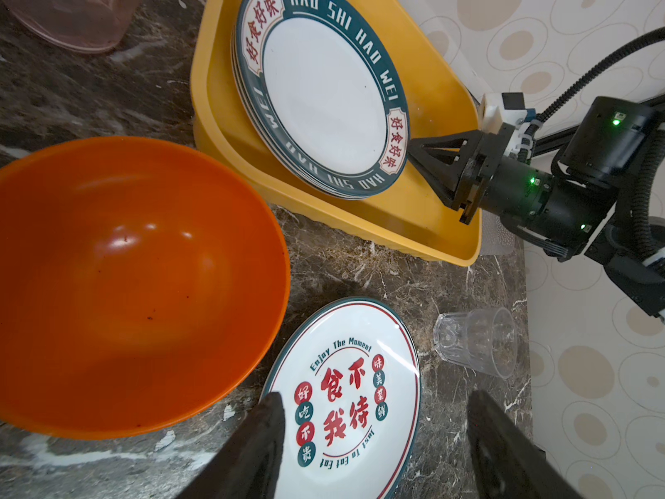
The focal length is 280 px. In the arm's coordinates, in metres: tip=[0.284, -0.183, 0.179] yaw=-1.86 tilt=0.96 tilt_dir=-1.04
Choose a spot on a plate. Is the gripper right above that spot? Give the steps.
Plate: at (343, 376)
Where the gripper would land: (213, 352)
Gap right in the picture ≈ 0.120 m
Gap up in the picture ≈ -0.034 m
Picture right, in the arm's axes = (cos(yaw), sin(yaw)) = (cos(-1.86), sin(-1.86)) = (-0.285, -0.958)
Picture up, in the arm's axes = (-sin(yaw), cos(yaw)) = (0.958, -0.285)
Move = gap right · picture right + gap up · picture up = 0.120 · (-0.285, -0.958) + (-0.034) · (0.958, -0.285) = (-0.067, -0.105) m
Goal = tip + move = (0.284, -0.183) + (-0.067, -0.105) = (0.217, -0.288) m
Length of the move = √((-0.067)² + (-0.105)²) = 0.125 m
Lined up (within 0.02 m)? 0.125 ≥ 0.02, so no
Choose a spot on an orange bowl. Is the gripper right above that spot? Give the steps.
Orange bowl: at (136, 262)
Where the gripper would land: (213, 352)
Gap right in the picture ≈ -0.056 m
Gap up in the picture ≈ 0.054 m
Picture right, in the arm's axes = (cos(yaw), sin(yaw)) = (cos(-1.86), sin(-1.86)) = (-0.285, -0.958)
Picture up, in the arm's axes = (-sin(yaw), cos(yaw)) = (0.958, -0.285)
Move = gap right · picture right + gap up · picture up = -0.056 · (-0.285, -0.958) + 0.054 · (0.958, -0.285) = (0.068, 0.038) m
Goal = tip + move = (0.284, -0.183) + (0.068, 0.038) = (0.352, -0.145) m
Length of the move = √(0.068² + 0.038²) = 0.078 m
Lined up (within 0.02 m)? 0.078 ≥ 0.02, so no
